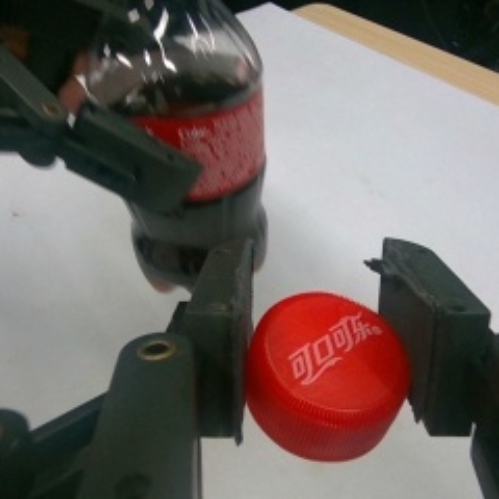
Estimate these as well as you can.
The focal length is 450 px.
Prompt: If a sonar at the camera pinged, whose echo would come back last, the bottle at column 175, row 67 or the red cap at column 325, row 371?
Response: the bottle

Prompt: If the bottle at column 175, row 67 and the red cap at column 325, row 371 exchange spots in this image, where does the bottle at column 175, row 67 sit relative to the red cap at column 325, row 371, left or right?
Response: right

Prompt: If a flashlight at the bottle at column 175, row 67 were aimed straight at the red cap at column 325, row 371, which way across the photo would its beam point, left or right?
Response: right

